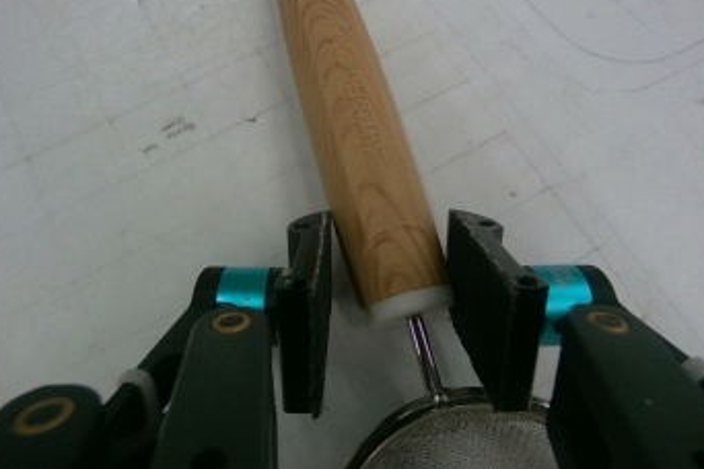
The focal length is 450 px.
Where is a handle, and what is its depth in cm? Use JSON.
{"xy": [361, 118], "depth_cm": 10.5}
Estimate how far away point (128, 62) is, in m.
0.130
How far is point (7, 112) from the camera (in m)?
0.125
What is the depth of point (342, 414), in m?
0.100
